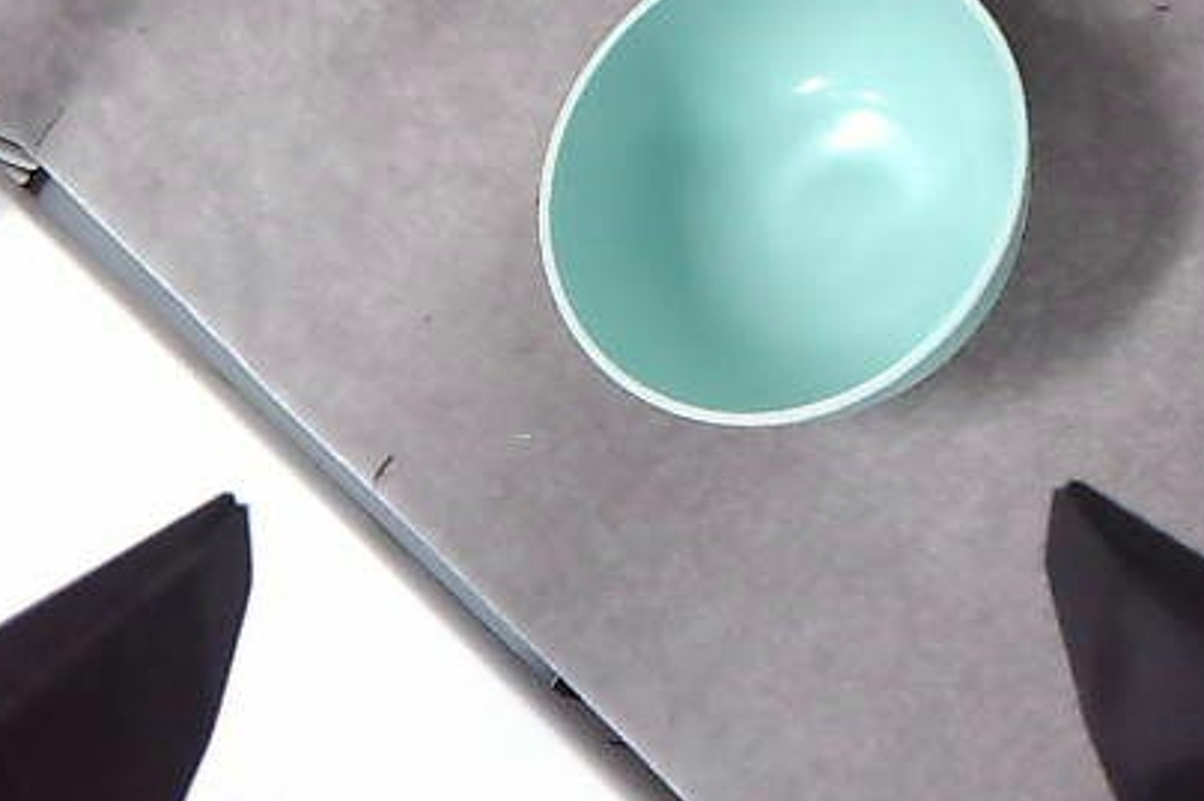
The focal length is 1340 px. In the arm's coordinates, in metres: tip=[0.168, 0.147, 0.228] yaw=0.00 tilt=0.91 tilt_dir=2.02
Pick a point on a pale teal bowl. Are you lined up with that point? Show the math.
Pale teal bowl: pixel (788, 177)
Spot straight below the gripper: (1114, 702)
Gap right in the picture ≈ -0.066 m
Gap up in the picture ≈ 0.134 m
Picture right, in the arm's axes = (cos(yaw), sin(yaw)) = (cos(0.00), sin(0.00)) = (1.000, 0.000)
Picture up, in the arm's axes = (-sin(yaw), cos(yaw)) = (0.000, 1.000)
Move = gap right × picture right + gap up × picture up = -0.066 × (1.000, 0.000) + 0.134 × (0.000, 1.000) = (-0.066, 0.134) m
Goal = tip + move = (0.168, 0.147) + (-0.066, 0.134) = (0.102, 0.281) m
Length of the move = √((-0.066)² + 0.134²) = 0.149 m
Lined up (within 0.02 m)? 0.149 ≥ 0.02, so no
